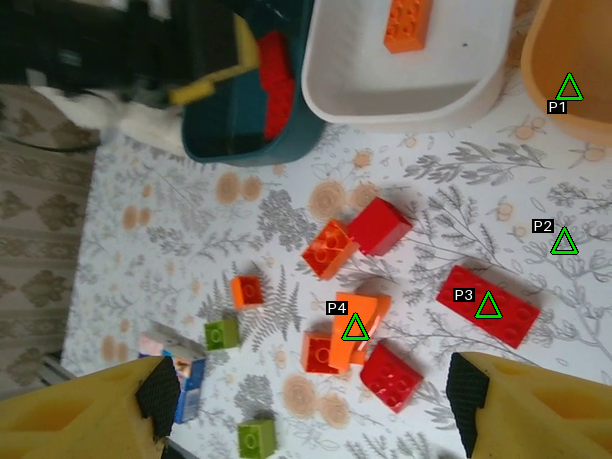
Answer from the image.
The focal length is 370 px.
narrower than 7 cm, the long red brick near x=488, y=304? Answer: yes
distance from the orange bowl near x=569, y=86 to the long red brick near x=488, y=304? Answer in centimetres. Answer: about 16.7 cm
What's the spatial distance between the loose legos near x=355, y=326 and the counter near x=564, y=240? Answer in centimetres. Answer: about 16.5 cm
